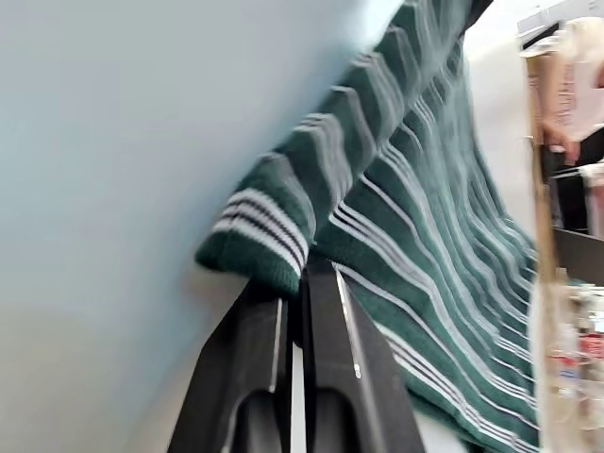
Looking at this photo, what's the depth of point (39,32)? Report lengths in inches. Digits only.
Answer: 2.7
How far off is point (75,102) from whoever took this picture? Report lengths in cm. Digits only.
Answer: 7.2
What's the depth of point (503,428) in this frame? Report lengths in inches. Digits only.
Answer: 8.8
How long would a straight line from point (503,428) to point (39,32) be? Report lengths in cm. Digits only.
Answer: 33.7
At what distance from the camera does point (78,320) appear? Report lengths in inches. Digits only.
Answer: 2.7
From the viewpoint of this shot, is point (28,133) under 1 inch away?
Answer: no
